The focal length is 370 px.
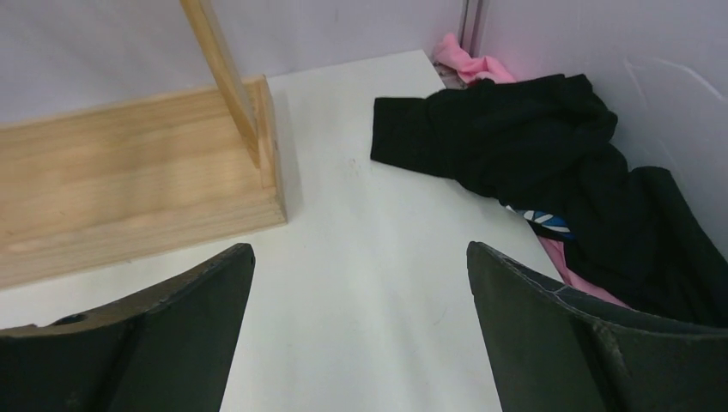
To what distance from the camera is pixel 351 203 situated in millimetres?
444

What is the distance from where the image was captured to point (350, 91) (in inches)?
22.76

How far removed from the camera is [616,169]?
13.02 inches

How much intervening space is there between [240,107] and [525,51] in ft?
1.240

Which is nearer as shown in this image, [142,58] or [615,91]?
[615,91]

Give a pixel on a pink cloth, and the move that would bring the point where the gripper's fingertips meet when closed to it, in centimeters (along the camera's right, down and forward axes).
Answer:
[468, 63], offset (17.0, -24.4, 43.5)

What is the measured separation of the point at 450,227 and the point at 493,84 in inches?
7.18

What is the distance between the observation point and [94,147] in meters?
0.531

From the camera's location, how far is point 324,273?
39.0 centimetres

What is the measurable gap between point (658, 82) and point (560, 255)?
0.178m

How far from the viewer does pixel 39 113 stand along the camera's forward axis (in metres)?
0.575

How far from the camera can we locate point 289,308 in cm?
36.9

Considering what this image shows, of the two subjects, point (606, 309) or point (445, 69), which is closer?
point (606, 309)

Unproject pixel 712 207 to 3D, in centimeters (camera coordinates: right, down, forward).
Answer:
(28.2, 0.0, 29.6)

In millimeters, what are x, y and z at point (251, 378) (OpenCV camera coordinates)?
(-100, 154, 331)

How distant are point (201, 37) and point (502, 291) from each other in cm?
34.1

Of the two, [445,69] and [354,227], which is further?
[445,69]

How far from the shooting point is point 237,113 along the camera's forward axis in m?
0.406
